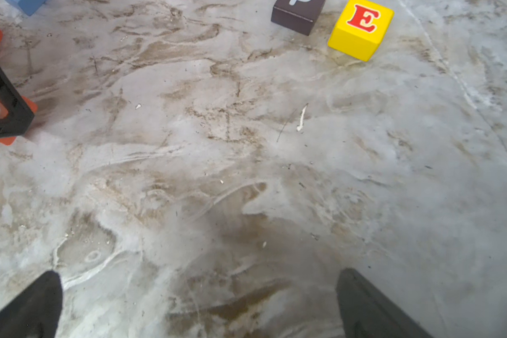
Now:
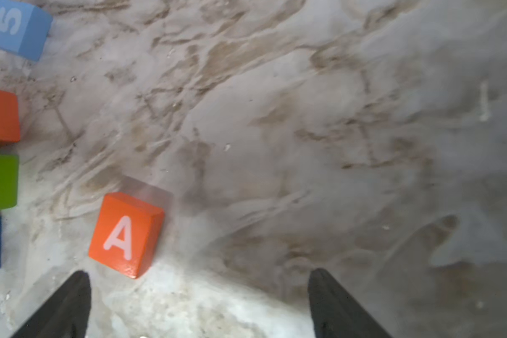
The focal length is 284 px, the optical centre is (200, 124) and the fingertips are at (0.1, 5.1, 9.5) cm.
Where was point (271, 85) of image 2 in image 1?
[180, 75]
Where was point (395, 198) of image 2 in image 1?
[233, 164]
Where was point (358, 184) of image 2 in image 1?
[213, 149]
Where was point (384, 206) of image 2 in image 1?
[225, 167]
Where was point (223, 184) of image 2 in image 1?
[126, 129]
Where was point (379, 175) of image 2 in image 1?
[228, 147]
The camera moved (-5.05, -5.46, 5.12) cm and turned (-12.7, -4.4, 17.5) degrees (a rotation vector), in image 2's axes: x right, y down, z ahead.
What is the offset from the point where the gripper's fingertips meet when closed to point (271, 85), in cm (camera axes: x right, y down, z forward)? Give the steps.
Match in image 1: (180, 75)
Lens distortion: small
Without the rotation = (180, 75) rotated by (12.7, 4.4, -17.5) degrees = (176, 13)
Parallax in x = 176 - 271 = -95 px
Pixels from centre = 176 - 200 = -24 px
Depth = (focal length * move right - pixels from centre * move ahead) / parallax = (284 * (-5.05) - (-24) * 5.12) / (-95) = (-1434.2 - (-122.88)) / (-95) = -1311.32 / (-95) = 13.8 cm
Right of the camera ~ 3.5 cm
Down from the camera ~ -1.7 cm
From the fingertips = (right, down, depth) - fingertips = (3.5, -1.7, 13.8) - (0.1, 5.1, 9.5) = (3.4, -6.8, 4.3) cm
Between the fingers? no
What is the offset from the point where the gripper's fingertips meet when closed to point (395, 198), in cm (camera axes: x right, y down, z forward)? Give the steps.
Match in image 1: (233, 164)
Lens distortion: small
Without the rotation = (233, 164) rotated by (12.7, 4.4, -17.5) degrees = (256, 87)
Parallax in x = 256 - 395 = -139 px
Pixels from centre = 256 - 200 = 56 px
Depth = (focal length * move right - pixels from centre * move ahead) / parallax = (284 * (-5.05) - 56 * 5.12) / (-139) = (-1434.2 - 286.72) / (-139) = -1720.92 / (-139) = 12.4 cm
Right of the camera ~ 8.5 cm
Down from the camera ~ 3.0 cm
From the fingertips = (right, down, depth) - fingertips = (8.5, 3.0, 12.4) - (0.1, 5.1, 9.5) = (8.4, -2.1, 2.9) cm
Between the fingers? no
